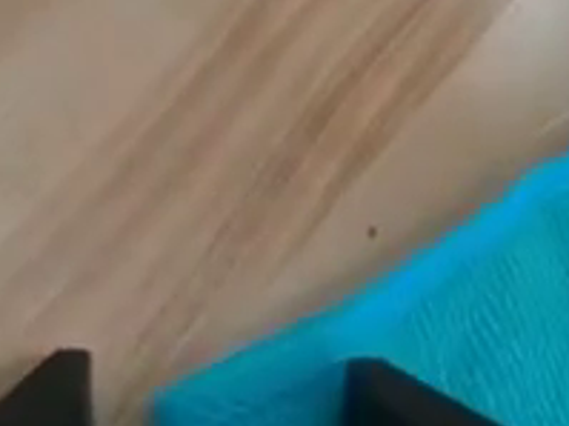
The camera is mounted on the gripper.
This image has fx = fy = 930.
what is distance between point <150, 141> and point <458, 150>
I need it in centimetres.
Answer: 4.8cm
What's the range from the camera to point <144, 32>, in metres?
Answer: 0.109m
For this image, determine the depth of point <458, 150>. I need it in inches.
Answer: 5.3in
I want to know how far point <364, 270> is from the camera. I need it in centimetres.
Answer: 11.9cm
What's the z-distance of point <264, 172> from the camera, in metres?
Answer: 0.115m
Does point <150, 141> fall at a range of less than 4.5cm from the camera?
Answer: no
